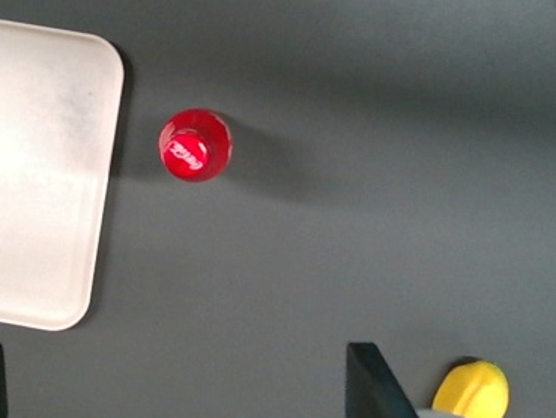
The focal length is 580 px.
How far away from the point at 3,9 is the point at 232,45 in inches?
8.05

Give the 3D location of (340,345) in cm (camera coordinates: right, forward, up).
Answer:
(5.5, 55.4, -12.4)

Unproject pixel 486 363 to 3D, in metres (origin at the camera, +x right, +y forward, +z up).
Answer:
(0.181, 0.547, -0.134)

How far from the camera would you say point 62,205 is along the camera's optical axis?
19.85 inches

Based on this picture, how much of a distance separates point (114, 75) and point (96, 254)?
162 mm

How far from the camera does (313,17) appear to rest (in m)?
0.501

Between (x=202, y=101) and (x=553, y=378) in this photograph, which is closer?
(x=202, y=101)

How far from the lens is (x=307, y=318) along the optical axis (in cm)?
54.7

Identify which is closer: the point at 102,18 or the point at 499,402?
the point at 102,18

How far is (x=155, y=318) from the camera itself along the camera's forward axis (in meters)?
0.532

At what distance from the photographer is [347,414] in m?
0.144

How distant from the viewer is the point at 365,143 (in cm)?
52.5

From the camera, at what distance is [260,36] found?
0.499m

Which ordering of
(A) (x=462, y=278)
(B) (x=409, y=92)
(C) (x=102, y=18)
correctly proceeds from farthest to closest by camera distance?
(A) (x=462, y=278) → (B) (x=409, y=92) → (C) (x=102, y=18)

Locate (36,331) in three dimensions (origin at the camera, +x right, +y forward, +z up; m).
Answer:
(-0.222, 0.522, -0.114)

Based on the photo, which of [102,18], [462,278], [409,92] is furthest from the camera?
[462,278]

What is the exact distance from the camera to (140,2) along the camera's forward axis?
1.582 feet

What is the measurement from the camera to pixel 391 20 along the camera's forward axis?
509 millimetres

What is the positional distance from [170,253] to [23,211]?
0.139 metres

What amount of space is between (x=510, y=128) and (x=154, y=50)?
1.061 ft

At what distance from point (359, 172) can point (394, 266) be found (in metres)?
0.092

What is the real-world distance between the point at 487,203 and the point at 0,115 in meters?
0.443

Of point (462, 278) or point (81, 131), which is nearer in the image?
point (81, 131)
